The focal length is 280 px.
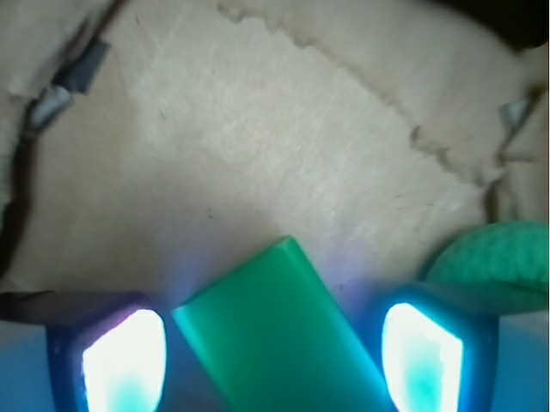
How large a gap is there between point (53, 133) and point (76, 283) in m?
0.04

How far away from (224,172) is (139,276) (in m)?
0.03

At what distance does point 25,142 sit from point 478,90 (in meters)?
0.12

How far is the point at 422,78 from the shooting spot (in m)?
0.07

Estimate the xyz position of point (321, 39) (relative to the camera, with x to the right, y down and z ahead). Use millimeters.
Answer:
(15, -44, 70)

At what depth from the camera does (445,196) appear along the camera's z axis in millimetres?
73

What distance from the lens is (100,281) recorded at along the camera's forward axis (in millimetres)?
66

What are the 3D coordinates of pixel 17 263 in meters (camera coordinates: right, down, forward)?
(-0.060, 0.013, 0.064)

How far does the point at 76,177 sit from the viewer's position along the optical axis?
65mm

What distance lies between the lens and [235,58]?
6.8 cm

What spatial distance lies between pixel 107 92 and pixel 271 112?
40mm

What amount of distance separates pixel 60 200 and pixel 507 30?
4.92 inches

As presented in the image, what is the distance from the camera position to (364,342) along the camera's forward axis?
0.07 metres

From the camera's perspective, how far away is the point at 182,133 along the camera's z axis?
6.7 cm

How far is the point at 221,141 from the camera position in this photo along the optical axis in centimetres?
6.8

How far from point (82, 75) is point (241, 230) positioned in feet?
0.17

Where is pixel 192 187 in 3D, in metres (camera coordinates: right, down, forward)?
(-0.017, -0.005, 0.068)

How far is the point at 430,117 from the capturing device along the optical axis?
0.236 feet
